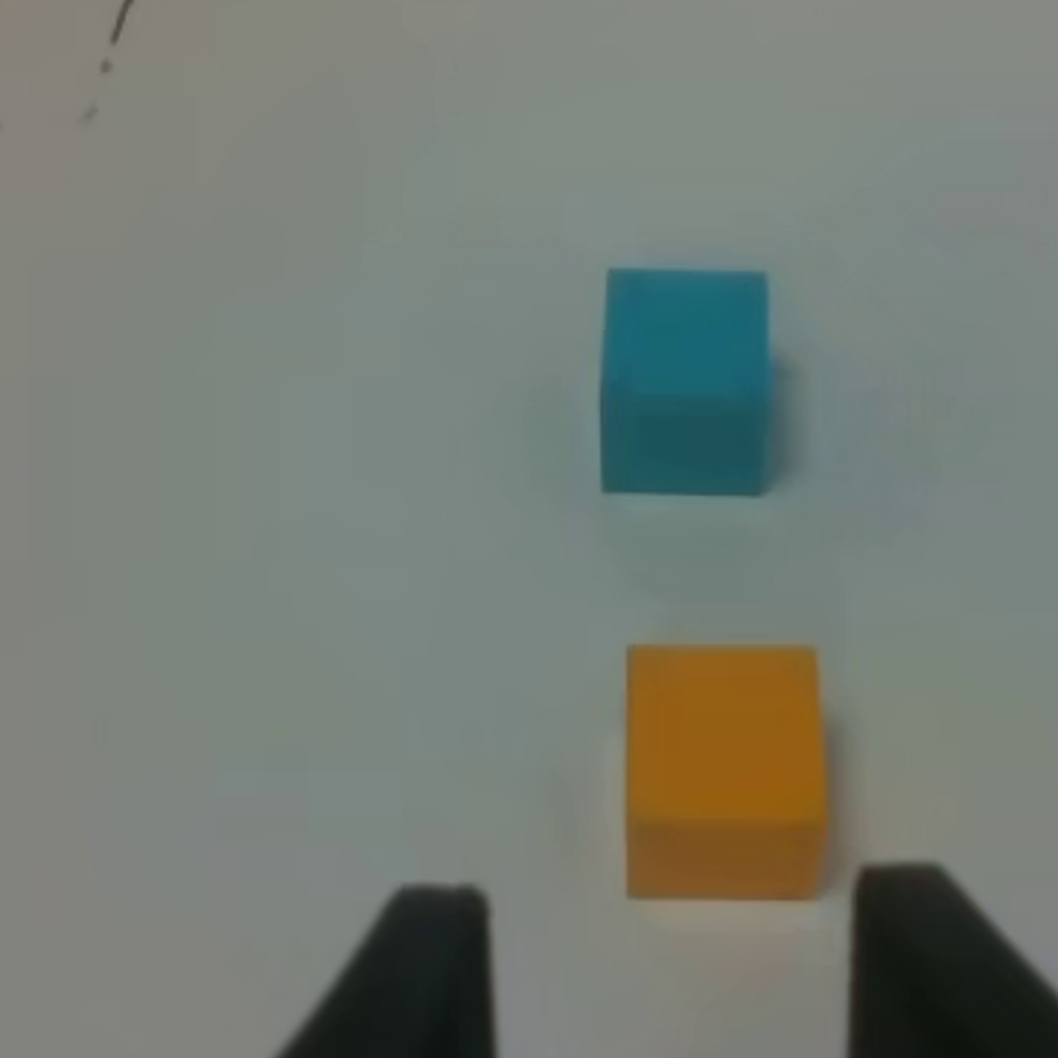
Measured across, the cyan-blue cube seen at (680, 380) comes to 4.0 cm.
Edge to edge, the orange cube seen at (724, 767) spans 3.9 cm.
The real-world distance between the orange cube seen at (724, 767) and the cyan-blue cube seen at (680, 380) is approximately 10.0 cm.
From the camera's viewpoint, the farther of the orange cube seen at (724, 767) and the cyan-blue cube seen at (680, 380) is the cyan-blue cube.
